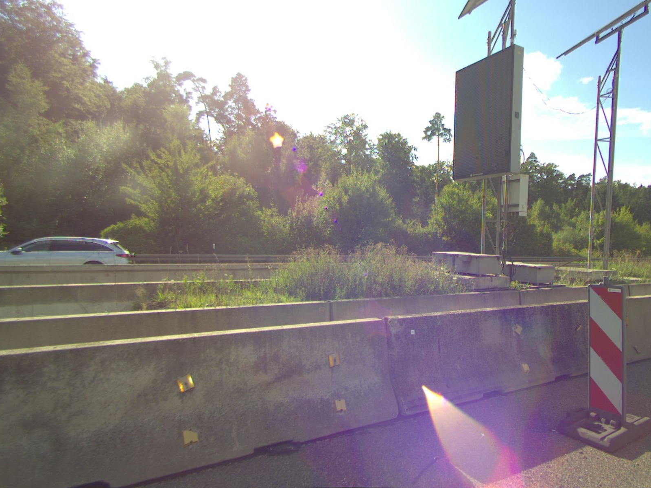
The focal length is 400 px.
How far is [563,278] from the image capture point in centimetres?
840

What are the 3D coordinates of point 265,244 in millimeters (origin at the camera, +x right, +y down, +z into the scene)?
(-3957, 39, 27051)

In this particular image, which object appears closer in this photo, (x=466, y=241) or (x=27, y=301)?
(x=27, y=301)

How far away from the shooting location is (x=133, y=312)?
16.4 feet

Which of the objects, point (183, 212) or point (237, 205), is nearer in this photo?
point (183, 212)

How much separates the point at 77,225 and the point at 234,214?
15.6 meters

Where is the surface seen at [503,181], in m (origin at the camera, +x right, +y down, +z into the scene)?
(3.44, -1.16, 7.51)

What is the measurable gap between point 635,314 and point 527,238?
36657 mm

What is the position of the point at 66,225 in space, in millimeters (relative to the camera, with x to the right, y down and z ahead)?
(-21659, -1487, 35218)

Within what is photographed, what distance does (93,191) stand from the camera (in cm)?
3603

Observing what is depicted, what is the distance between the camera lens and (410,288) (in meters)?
5.66

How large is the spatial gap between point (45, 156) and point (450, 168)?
39663mm

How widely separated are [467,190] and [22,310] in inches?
1441

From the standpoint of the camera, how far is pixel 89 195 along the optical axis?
35709 mm

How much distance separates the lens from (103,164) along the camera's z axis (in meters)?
38.0

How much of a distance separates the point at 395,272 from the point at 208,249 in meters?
22.9

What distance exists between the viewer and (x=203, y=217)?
26158mm

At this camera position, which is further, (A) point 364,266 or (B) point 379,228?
(B) point 379,228

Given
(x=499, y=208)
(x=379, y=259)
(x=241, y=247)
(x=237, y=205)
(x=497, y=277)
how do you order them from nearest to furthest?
1. (x=379, y=259)
2. (x=497, y=277)
3. (x=499, y=208)
4. (x=241, y=247)
5. (x=237, y=205)

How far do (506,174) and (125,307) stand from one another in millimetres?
6762

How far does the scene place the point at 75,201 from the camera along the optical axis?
119ft

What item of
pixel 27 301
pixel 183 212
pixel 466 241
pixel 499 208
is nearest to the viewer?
pixel 27 301

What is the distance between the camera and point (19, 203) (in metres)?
33.1
